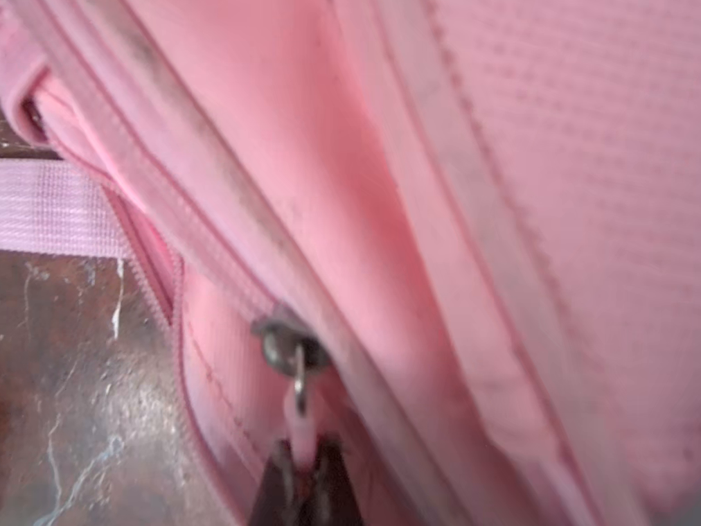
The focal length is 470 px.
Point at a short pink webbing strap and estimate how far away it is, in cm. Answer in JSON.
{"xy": [32, 206], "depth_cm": 14.1}
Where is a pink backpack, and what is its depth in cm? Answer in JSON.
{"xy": [503, 73], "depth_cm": 5.9}
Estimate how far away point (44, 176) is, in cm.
14.0
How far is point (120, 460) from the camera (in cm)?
13.6
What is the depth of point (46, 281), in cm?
14.1
